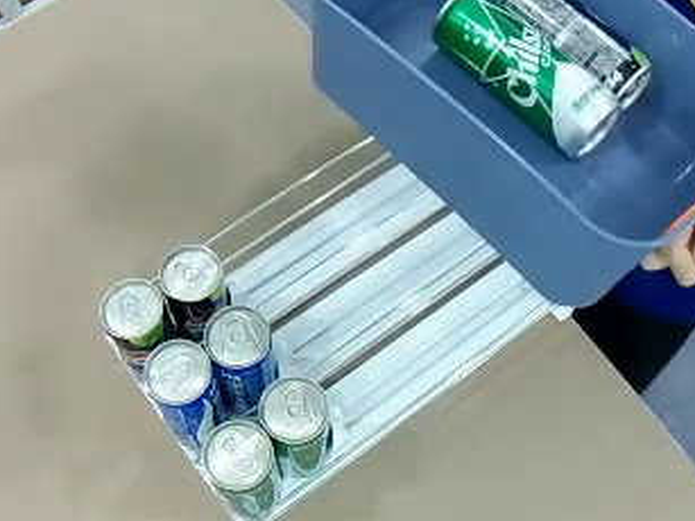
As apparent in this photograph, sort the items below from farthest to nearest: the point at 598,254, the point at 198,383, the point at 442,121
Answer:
1. the point at 198,383
2. the point at 442,121
3. the point at 598,254

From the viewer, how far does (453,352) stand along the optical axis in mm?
754

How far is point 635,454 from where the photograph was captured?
28.23 inches

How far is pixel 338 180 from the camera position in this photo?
0.840 m

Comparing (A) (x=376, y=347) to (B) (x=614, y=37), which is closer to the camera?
(B) (x=614, y=37)

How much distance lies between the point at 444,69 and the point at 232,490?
336 mm

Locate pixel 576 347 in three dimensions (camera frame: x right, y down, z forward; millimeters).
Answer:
(221, 83, 763)

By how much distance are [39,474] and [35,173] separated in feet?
1.073

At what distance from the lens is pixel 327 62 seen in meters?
0.534

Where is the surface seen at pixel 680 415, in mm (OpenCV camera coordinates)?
(742, 338, 1689)

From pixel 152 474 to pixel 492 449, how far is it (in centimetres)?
30.8

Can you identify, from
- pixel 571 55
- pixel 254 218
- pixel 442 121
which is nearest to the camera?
pixel 442 121

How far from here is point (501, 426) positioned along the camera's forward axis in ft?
2.382

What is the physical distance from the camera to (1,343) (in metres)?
0.751

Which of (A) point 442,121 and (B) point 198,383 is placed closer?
(A) point 442,121

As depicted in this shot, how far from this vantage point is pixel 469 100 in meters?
0.545

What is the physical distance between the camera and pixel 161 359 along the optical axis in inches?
23.62

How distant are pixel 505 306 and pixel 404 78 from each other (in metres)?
0.362

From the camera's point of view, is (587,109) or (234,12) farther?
(234,12)

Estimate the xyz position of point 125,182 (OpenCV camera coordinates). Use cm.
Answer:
(-23.3, -8.4, 83.4)

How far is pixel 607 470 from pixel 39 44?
2.601 ft

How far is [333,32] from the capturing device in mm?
502

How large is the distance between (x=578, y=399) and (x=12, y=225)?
1.964 feet
